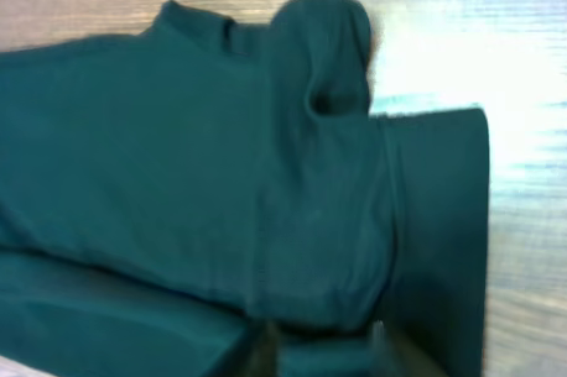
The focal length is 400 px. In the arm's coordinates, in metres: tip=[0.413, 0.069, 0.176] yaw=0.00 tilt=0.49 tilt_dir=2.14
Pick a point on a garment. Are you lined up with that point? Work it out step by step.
Garment: at (180, 194)
Spot straight below the gripper: (398, 242)
Gap right in the image ≈ -0.174 m
Gap up in the image ≈ 0.030 m
Image right, in the arm's axes = (cos(yaw), sin(yaw)) = (cos(0.00), sin(0.00)) = (1.000, 0.000)
Image up, in the arm's axes = (-sin(yaw), cos(yaw)) = (0.000, 1.000)
Move = gap right · image right + gap up · image up = -0.174 · (1.000, 0.000) + 0.030 · (0.000, 1.000) = (-0.174, 0.030) m
Goal = tip + move = (0.413, 0.069) + (-0.174, 0.030) = (0.239, 0.099) m
Length of the move = √((-0.174)² + 0.030²) = 0.177 m
Lined up (within 0.02 m)? 0.177 ≥ 0.02, so no
